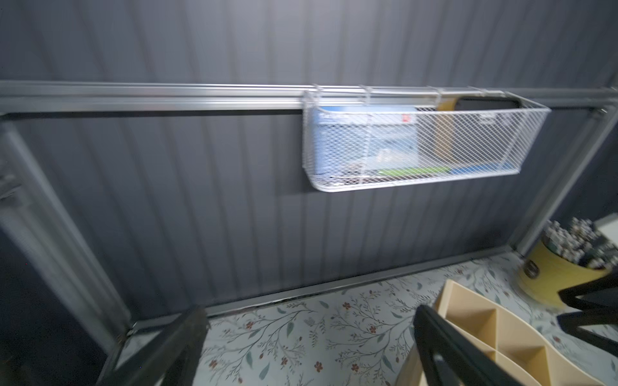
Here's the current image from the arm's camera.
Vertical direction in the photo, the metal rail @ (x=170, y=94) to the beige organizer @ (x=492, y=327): down.
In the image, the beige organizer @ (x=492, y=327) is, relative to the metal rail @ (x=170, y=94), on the right.
